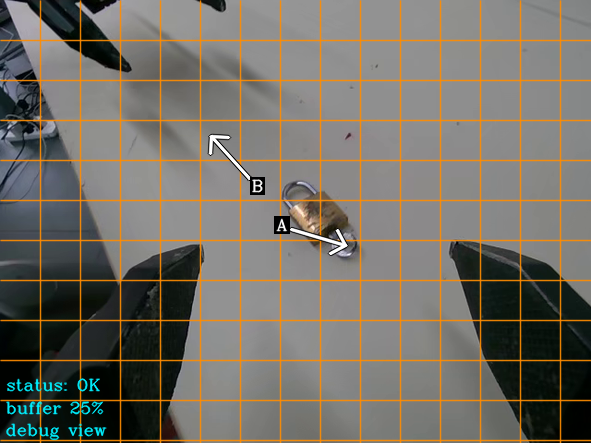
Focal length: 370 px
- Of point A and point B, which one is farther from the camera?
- point B
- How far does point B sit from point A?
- 5.0 in
